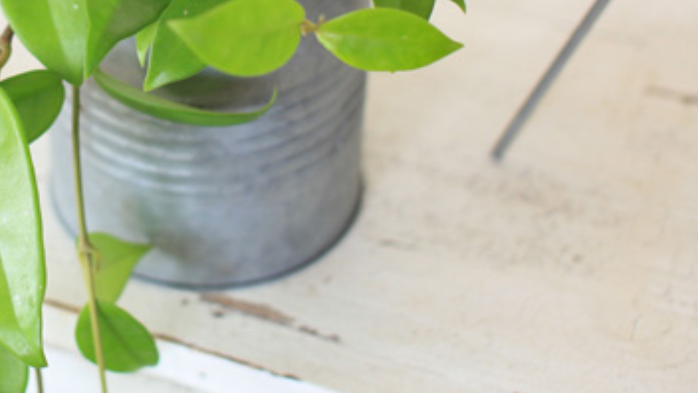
Q: Distance of the ribbed metal planter located at <227, 169> from the lens? Answer in inches.
A: 26.4 in
Q: What is the distance between the ribbed metal planter located at <227, 169> and the spot at <238, 278>, measured point to point? Answer in inches.
A: 2.4 in
Q: How far into the scene is the spot at <38, 106>, counting from the camera? Answer in inches.
A: 24.9 in
Q: How far back from the lens is the spot at <296, 233>? Answer in inches.
A: 28.1 in
Q: The spot at <238, 278> — depth? Answer in inches.
A: 28.2 in
Q: Along the viewing direction, how far away is the spot at <324, 122>? Answer in inches.
A: 26.9 in
